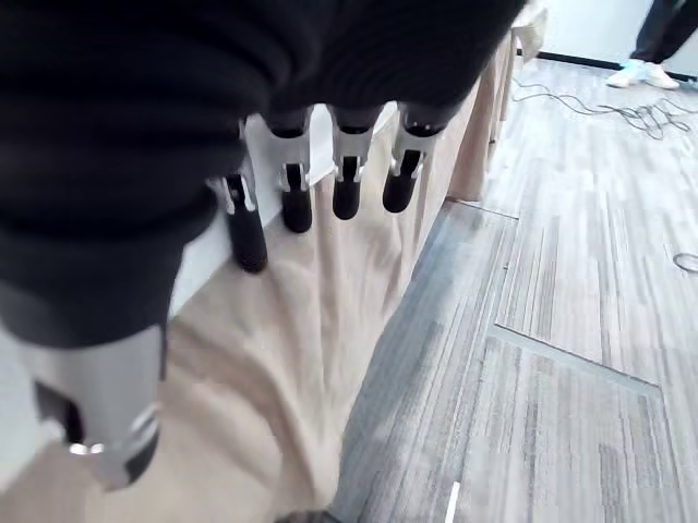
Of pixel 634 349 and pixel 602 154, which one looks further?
pixel 602 154

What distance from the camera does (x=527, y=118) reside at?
58.93 inches

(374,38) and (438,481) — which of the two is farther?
(438,481)

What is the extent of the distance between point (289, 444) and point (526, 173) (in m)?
1.28

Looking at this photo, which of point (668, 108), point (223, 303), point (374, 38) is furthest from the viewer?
point (668, 108)

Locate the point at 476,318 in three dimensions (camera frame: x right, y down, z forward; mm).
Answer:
(293, 81, 737)

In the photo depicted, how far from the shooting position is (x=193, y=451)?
127 mm

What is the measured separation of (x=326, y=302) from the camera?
189 mm

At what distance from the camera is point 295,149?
0.427 ft

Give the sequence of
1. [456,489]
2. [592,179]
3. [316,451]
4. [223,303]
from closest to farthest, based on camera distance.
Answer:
1. [223,303]
2. [316,451]
3. [456,489]
4. [592,179]

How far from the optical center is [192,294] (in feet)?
0.43

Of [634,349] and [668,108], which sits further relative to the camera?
[668,108]

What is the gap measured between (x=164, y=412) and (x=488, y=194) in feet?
3.73

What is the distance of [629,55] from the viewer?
5.929ft

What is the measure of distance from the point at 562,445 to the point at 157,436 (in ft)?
2.18

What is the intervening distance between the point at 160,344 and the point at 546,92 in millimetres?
2186

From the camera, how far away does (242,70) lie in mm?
53

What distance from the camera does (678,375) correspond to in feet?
2.13

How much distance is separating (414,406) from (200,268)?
1.792 feet

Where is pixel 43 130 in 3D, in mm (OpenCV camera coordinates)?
(-37, -19, 42)

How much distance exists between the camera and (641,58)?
168.5 centimetres

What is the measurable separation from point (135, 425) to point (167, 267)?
3.7 centimetres

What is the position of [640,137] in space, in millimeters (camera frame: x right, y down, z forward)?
(1203, -576, 1362)
